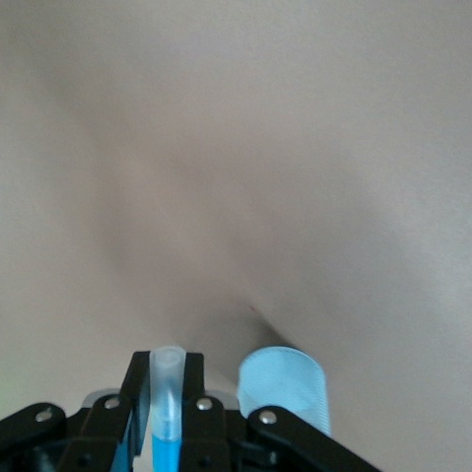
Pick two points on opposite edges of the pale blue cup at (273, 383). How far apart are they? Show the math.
Actual size ≈ 8.0 cm
Opposite edges: (239, 376), (326, 395)
Size in pixels = √((326 − 239)² + (395 − 376)²) = 89 px
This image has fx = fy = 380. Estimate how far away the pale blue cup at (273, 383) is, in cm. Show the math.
Depth = focal length × actual size / size in pixels = 380 × 8.0 / 89 = 34.2 cm
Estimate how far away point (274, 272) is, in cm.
32.5
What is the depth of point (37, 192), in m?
0.34
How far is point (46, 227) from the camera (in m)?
0.35
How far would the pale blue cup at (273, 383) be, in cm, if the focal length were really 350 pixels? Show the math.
Depth = focal length × actual size / size in pixels = 350 × 8.0 / 89 = 31.5 cm
